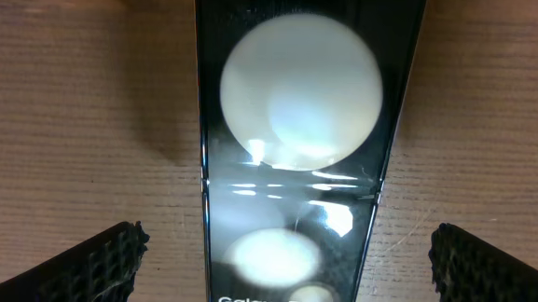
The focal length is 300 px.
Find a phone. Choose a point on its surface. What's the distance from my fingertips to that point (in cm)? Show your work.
Where the fingertips would meet: at (286, 241), depth ~ 9.5 cm
Phone: at (309, 28), depth ~ 9.5 cm
Ahead = object depth - fingertip depth = 9.5 - 9.5 = 0.0 cm
Right of the fingertips ~ 0.7 cm
Down from the fingertips ~ -6.7 cm
Straight-line distance = sqrt(ahead**2 + right**2 + down**2) = sqrt(0.0**2 + 0.7**2 + (-6.7)**2) = 6.7 cm
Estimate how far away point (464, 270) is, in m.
0.081
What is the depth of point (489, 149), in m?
0.119
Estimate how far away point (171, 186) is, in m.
0.126
